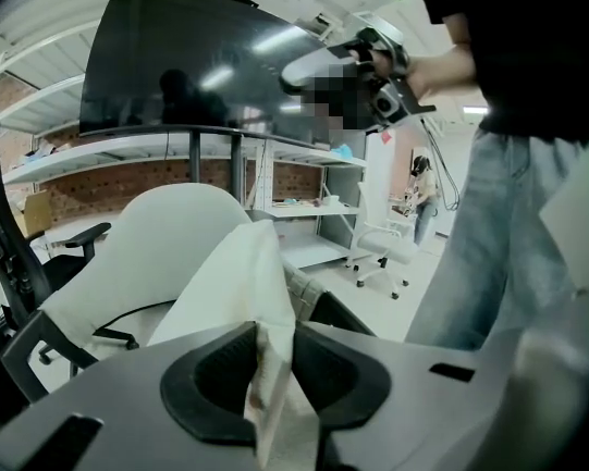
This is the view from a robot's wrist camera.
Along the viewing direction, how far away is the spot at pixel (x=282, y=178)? 66.3 inches.
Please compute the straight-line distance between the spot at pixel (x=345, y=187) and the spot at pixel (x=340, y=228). 17.5 inches.
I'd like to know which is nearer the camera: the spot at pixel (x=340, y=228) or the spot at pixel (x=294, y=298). The spot at pixel (x=294, y=298).
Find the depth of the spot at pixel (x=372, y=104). 6.4 inches.
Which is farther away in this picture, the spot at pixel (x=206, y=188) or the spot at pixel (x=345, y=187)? The spot at pixel (x=345, y=187).
